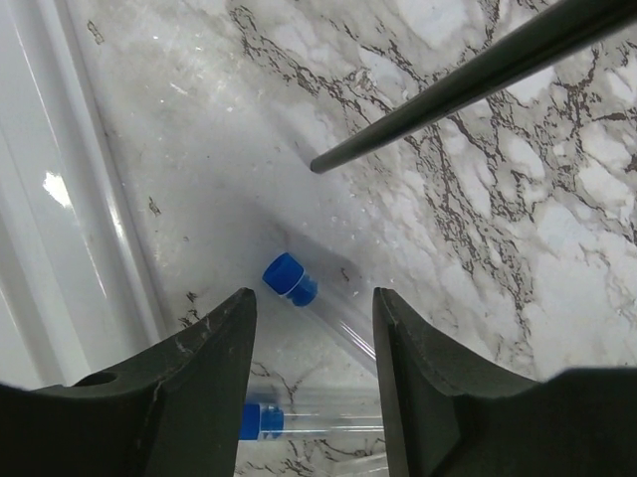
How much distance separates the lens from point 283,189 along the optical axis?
0.490 feet

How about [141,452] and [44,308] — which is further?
[44,308]

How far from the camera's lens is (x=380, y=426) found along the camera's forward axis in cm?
17.7

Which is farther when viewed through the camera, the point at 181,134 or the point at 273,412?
the point at 273,412

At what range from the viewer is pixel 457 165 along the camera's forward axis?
0.158m

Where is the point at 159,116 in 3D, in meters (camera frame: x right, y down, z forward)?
(-0.050, -0.039, 0.139)

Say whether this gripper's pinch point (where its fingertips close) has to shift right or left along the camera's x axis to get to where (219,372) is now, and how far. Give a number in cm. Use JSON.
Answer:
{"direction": "left", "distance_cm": 2.2}

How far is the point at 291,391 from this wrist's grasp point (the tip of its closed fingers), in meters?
0.043

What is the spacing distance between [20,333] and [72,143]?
0.194ft

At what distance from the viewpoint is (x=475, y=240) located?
0.166 meters

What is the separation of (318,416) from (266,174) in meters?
0.098

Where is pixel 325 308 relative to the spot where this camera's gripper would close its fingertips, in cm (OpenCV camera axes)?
(0.4, 0.6, 1.2)

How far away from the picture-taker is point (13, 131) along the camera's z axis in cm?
12.2

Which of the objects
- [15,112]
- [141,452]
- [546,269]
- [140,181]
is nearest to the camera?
[141,452]

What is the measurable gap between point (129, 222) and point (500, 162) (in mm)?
133

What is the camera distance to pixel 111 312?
136 mm

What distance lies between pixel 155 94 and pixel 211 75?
0.018 meters

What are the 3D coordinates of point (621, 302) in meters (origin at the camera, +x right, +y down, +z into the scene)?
(0.135, 0.028, 0.184)

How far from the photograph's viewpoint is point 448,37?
5.79 inches

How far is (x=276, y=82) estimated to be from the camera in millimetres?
142

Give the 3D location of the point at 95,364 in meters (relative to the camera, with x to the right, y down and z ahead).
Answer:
(-0.071, 0.040, 0.139)

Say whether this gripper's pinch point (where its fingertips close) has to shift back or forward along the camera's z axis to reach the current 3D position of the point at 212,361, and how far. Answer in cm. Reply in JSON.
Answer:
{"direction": "back", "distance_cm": 5.7}

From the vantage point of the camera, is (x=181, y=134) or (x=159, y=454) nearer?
(x=159, y=454)

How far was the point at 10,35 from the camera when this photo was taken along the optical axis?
0.386 ft

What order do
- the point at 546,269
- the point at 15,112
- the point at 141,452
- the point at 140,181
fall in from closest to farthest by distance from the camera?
the point at 141,452 < the point at 15,112 < the point at 140,181 < the point at 546,269

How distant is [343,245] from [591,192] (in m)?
0.105

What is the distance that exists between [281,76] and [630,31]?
134 mm
